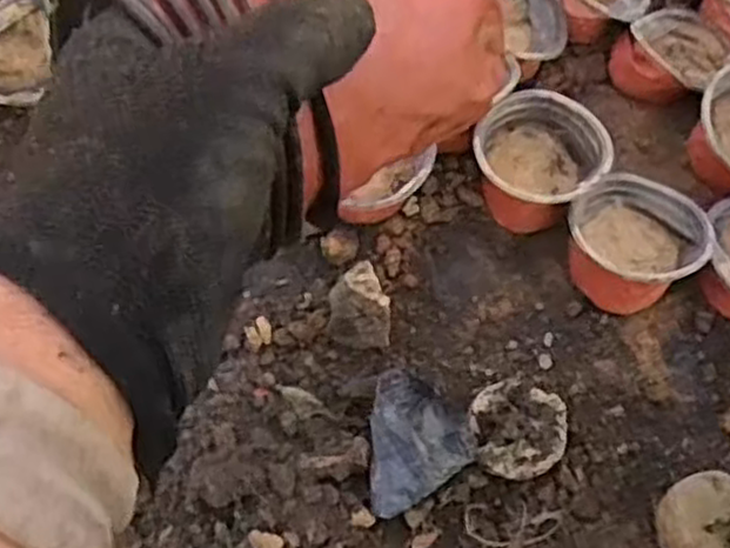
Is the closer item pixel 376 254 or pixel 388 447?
pixel 388 447

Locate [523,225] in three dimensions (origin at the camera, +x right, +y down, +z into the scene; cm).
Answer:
(12.6, -3.9, 67.1)

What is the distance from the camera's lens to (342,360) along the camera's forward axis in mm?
636

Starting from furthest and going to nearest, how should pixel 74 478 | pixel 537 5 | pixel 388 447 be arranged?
pixel 537 5
pixel 388 447
pixel 74 478

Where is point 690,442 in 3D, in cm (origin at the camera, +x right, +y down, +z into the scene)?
(24.3, 12.6, 63.2)

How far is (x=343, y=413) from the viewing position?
1.981 feet

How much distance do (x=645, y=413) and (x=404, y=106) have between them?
453 mm

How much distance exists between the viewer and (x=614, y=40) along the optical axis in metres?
0.739

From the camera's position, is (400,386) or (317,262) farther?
(317,262)

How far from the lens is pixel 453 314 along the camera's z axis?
653 millimetres

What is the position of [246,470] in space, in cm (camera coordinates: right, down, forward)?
(-7.6, 12.6, 54.5)

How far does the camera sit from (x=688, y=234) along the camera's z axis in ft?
2.066

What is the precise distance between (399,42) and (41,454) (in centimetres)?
15.4

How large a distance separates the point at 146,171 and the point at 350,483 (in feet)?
1.422

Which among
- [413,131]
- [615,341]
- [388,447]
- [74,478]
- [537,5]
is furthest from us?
[537,5]

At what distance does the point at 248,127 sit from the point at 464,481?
45.2 cm

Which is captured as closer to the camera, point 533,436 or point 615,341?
point 533,436

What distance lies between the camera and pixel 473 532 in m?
0.571

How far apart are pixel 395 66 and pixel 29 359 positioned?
14.0 cm

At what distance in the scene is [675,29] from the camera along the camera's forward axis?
74.2cm

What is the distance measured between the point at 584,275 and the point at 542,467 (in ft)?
0.523

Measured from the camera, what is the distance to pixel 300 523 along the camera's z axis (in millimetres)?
559

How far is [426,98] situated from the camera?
0.262 metres
